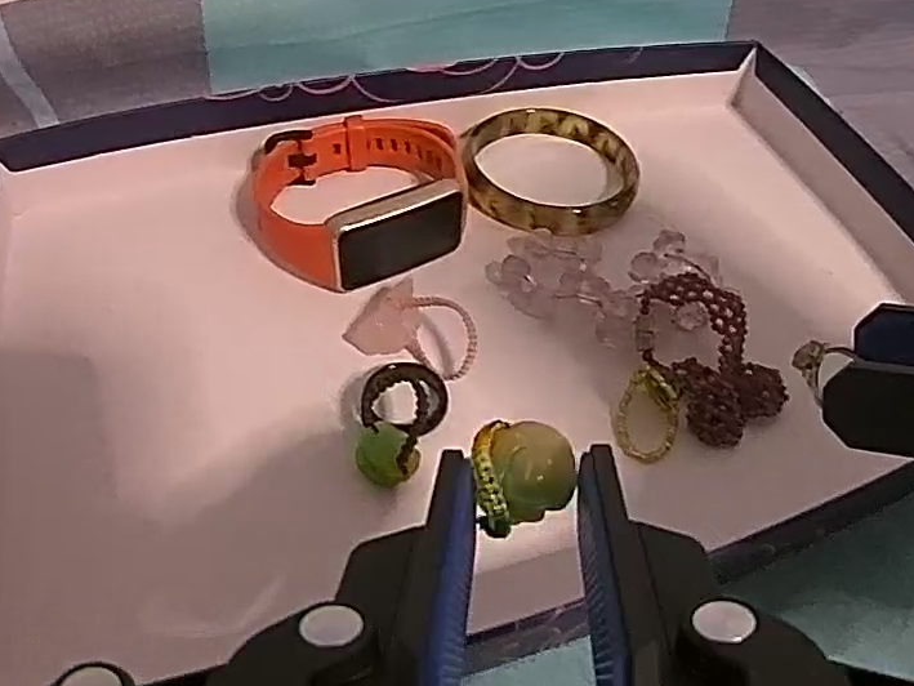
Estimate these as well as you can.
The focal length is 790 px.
If this photo were flipped upside down, would the green charm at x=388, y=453 appear above the orange watch?
=> yes
Scanning upward from the bottom edge of the image, which of the green charm or the orange watch do you hit first?
=> the green charm
